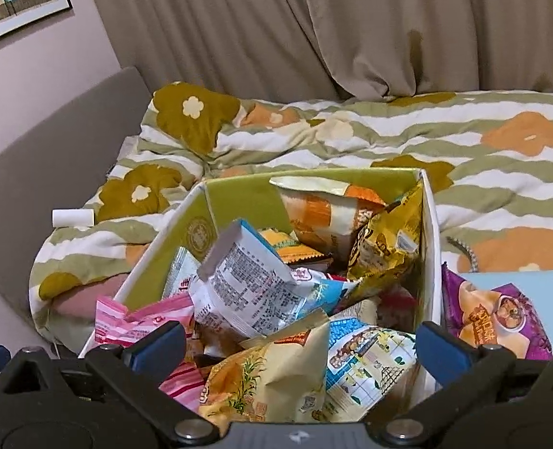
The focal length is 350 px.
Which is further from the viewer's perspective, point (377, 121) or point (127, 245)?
point (377, 121)

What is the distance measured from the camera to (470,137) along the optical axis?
2.827 feet

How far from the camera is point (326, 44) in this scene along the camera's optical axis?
1121mm

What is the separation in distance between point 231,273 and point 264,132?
0.897 m

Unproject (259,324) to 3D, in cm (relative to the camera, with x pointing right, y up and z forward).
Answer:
(-1.3, -7.2, 25.5)

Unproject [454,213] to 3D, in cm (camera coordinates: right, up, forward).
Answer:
(35.0, 2.4, 65.1)

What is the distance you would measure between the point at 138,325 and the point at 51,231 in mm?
1044

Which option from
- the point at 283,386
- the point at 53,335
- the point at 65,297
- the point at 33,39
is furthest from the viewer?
the point at 33,39

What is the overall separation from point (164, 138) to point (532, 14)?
139.3cm

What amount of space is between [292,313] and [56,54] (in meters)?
1.457

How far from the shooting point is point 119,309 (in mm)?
247

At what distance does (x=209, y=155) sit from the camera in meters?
1.151

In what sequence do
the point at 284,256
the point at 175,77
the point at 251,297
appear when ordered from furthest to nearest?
the point at 175,77 → the point at 284,256 → the point at 251,297

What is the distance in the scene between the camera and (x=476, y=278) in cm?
33.8

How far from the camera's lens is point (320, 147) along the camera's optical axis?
1.016 meters

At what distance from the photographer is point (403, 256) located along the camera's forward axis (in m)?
0.252

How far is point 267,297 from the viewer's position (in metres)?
0.250

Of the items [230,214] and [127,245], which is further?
[127,245]

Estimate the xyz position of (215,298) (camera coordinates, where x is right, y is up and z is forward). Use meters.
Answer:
(-0.046, -0.054, 0.259)

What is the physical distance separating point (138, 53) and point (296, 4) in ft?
2.464

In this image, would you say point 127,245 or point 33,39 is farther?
point 33,39

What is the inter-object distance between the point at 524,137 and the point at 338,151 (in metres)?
0.532

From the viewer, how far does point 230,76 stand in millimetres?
1442
